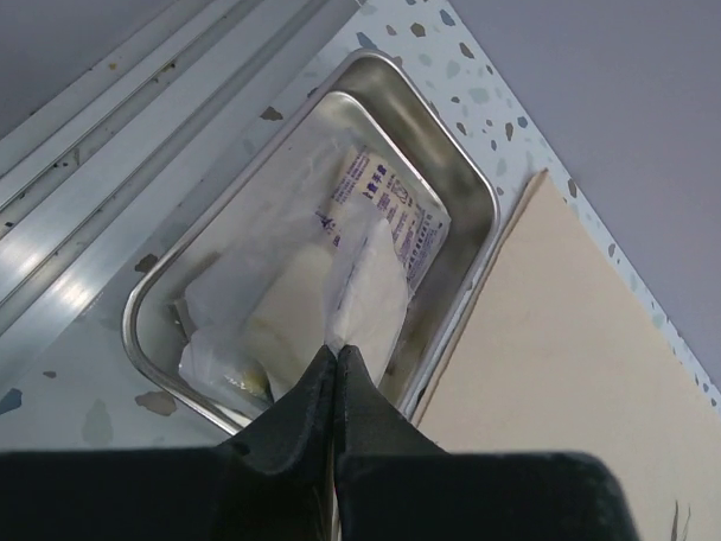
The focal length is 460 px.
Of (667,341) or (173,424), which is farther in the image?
(667,341)

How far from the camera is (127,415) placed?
0.23 meters

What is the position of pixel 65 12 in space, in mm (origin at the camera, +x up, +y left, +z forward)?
(132, 151, 238)

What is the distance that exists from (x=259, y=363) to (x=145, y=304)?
2.66 inches

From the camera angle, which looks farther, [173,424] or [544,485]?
[173,424]

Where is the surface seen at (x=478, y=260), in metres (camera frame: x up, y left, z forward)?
(0.007, -0.082, 0.321)

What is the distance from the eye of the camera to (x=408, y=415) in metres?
0.33

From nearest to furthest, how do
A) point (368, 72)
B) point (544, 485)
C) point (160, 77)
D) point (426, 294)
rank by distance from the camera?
point (544, 485) < point (160, 77) < point (368, 72) < point (426, 294)

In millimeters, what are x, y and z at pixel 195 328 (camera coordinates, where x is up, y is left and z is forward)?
(-30, 86, 241)

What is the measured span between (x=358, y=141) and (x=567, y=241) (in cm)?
25.8

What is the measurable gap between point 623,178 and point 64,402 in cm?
50.0

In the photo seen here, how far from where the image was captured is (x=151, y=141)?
0.26 meters

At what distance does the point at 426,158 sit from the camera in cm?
34.5

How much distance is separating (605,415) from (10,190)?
0.52 meters

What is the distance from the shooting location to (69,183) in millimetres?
232

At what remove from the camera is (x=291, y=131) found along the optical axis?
250mm

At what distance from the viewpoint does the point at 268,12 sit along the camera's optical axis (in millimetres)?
315

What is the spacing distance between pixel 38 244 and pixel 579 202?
0.47 meters

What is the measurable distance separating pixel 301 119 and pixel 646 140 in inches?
13.46

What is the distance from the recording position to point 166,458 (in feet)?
0.11

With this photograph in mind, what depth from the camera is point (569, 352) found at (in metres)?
0.44

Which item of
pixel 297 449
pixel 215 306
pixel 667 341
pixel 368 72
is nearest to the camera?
pixel 297 449
